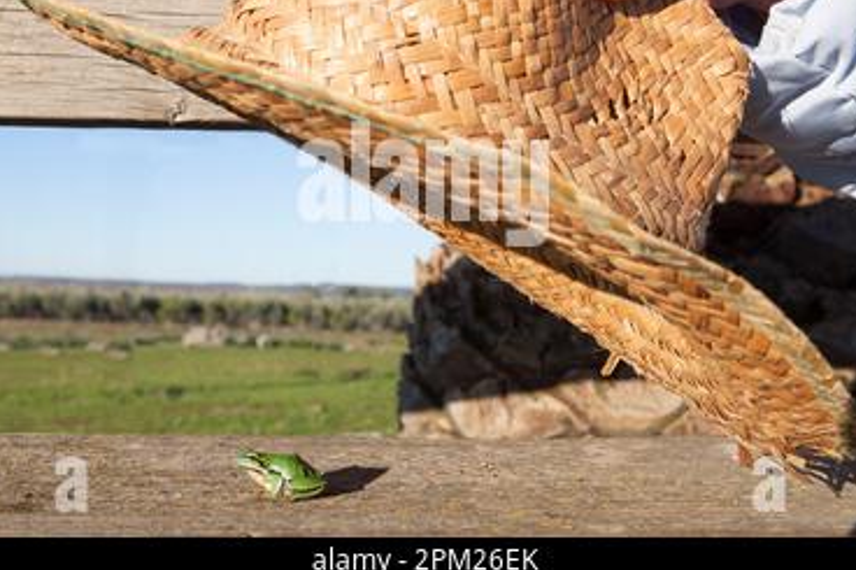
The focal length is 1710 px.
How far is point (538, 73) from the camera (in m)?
0.589
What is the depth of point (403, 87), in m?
0.567
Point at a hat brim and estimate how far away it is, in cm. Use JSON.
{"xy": [568, 264], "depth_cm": 61.9}
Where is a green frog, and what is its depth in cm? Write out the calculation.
Position in the image: (282, 475)
Opposite edges: (238, 459), (324, 489)
Apparent span = √((324 − 238)² + (489 − 459)²) = 91 px
Actual span ≈ 4.3 cm
Distance = focal length × actual span ÷ apparent span = 1710 × 4.3 ÷ 91 = 80.8 cm
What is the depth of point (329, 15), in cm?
57.6
